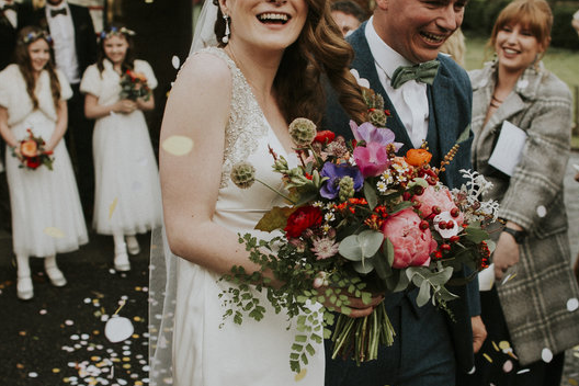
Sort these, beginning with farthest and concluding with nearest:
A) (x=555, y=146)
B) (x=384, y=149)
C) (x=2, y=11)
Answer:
(x=2, y=11), (x=555, y=146), (x=384, y=149)

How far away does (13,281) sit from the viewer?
627cm

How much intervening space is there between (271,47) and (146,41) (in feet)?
28.0

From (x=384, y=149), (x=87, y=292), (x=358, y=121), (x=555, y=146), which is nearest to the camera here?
(x=384, y=149)

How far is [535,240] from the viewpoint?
3.44 metres

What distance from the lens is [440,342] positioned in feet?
7.92

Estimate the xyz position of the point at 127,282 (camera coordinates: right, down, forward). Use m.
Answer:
(-1.38, 0.76, 6.25)

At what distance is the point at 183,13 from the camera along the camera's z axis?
9755 millimetres

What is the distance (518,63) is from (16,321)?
156 inches

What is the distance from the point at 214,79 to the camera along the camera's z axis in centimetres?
197

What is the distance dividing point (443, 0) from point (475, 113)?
134 cm

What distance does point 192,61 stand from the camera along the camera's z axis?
2.00 metres

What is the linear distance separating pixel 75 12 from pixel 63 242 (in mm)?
2686

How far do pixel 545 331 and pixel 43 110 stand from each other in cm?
436

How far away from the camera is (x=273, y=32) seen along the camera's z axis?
2.04m

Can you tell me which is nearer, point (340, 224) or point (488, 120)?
point (340, 224)

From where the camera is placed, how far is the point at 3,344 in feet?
16.3

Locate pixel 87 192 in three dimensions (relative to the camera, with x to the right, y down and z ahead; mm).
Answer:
(-2070, -13, 7428)

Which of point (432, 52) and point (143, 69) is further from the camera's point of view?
point (143, 69)

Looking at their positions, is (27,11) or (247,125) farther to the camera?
(27,11)

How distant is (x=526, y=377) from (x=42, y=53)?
4.48m

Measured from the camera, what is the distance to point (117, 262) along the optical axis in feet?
21.2

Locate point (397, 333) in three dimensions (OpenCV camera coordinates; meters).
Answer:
(0.34, 0.44, 2.31)
